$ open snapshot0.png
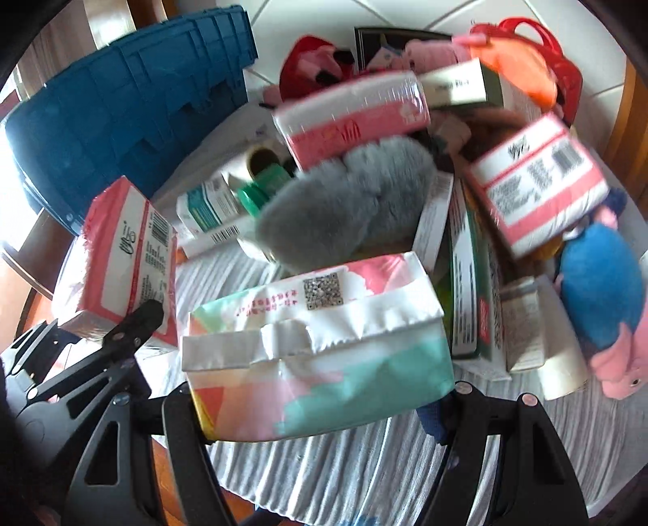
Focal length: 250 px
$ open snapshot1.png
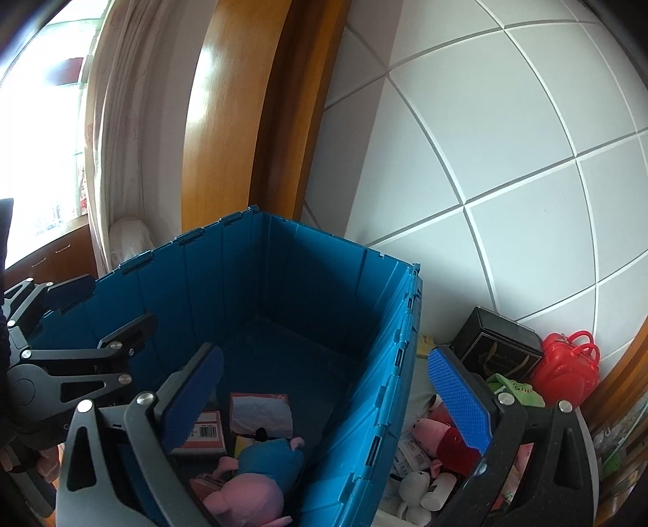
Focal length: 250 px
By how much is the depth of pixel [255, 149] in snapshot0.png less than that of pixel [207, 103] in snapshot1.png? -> 30.8 cm
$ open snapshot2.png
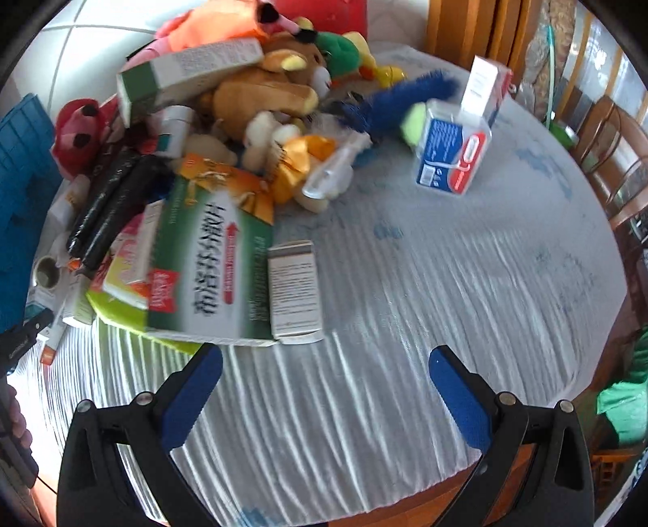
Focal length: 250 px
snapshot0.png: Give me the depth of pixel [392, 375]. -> 6.3 cm
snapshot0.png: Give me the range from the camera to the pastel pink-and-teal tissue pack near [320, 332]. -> 6.8 cm
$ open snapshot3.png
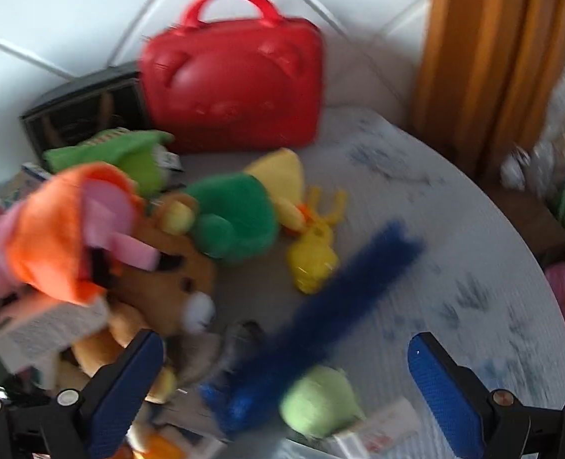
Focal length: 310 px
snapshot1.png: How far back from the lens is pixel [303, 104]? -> 51.2 cm
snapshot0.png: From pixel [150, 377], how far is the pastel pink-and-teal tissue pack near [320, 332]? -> 24.2 cm
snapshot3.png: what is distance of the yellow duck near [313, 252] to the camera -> 33.8 cm
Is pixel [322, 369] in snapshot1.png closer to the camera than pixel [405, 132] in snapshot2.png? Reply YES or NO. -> NO
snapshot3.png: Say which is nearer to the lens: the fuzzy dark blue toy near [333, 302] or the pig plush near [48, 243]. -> the pig plush
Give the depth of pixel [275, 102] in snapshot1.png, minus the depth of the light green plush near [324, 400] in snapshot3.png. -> 30.2 cm
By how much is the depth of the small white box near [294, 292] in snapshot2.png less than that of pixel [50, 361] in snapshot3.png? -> 6.6 cm
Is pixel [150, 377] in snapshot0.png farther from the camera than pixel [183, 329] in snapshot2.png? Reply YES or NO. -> YES
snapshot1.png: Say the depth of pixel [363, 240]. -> 72.8 cm
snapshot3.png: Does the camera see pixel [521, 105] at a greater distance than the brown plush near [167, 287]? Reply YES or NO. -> YES
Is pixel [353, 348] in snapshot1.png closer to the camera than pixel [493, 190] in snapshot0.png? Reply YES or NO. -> NO
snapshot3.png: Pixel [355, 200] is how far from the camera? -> 46.5 cm
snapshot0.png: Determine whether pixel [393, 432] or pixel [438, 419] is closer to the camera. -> pixel [438, 419]
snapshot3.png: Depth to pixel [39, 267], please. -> 17.7 cm
